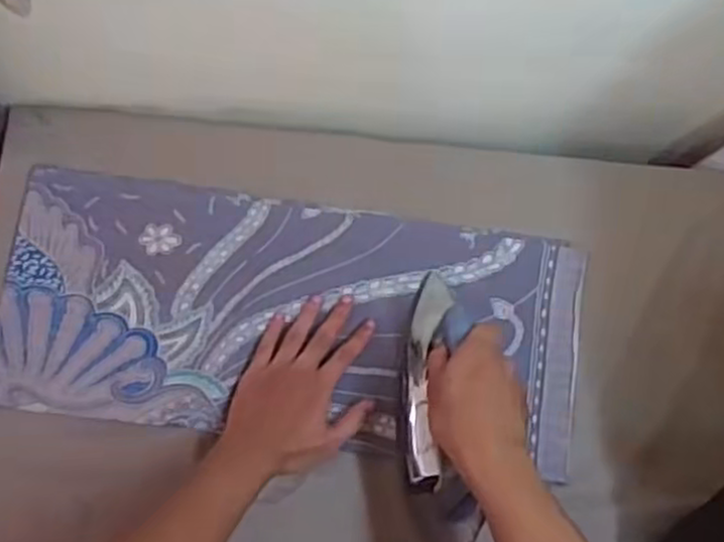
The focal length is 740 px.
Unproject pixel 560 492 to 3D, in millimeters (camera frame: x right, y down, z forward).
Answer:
(176, 199, 660)

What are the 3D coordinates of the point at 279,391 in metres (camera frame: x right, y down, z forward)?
(-0.076, 0.110, 0.662)

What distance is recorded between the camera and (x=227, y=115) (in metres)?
0.767

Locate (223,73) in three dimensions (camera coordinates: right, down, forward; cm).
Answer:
(-13.9, -19.4, 74.1)

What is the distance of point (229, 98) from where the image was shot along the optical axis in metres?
0.758

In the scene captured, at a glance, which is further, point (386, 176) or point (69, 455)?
point (386, 176)

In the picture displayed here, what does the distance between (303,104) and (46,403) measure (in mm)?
391

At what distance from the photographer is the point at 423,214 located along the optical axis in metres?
0.806

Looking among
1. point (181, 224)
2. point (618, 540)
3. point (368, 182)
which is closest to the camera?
point (618, 540)

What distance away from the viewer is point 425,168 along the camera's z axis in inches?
32.01

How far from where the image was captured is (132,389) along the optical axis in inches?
26.29

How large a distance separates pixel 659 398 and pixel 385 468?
276 mm

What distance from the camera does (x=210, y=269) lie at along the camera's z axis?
717mm

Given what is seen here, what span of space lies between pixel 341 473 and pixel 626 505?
0.865 feet

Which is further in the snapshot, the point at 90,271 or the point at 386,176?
the point at 386,176

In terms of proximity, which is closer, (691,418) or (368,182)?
(691,418)

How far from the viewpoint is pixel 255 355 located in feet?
2.236

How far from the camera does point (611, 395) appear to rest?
0.721 m

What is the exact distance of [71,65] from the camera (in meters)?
0.676

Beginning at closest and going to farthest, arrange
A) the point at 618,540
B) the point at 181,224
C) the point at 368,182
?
the point at 618,540 → the point at 181,224 → the point at 368,182

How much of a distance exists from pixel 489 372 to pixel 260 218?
28.8 cm

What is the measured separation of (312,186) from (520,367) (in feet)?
0.938

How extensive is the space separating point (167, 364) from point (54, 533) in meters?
0.184
